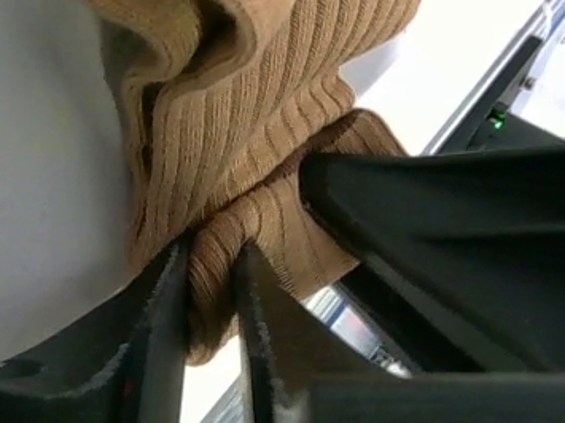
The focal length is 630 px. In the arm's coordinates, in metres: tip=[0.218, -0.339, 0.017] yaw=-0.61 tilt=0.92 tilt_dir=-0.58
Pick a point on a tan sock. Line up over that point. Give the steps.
Tan sock: at (255, 32)
Spot straight below the gripper: (180, 231)
Offset right in the image ~ 0.002 m
Offset up in the image ~ 0.066 m
Image right, in the arm's axes = (cos(yaw), sin(yaw)) = (cos(-0.61), sin(-0.61)) = (0.820, -0.573)
Image up, in the arm's axes = (-sin(yaw), cos(yaw)) = (0.573, 0.820)
Move = offset right * image right + offset up * image up = 0.002 * (0.820, -0.573) + 0.066 * (0.573, 0.820) = (0.039, 0.053) m
Target = tip + move = (0.218, -0.339) + (0.039, 0.053) = (0.257, -0.286) m
Length of the move = sqrt(0.039**2 + 0.053**2) = 0.066 m
Already lined up (within 0.02 m)? 0.066 >= 0.02, so no
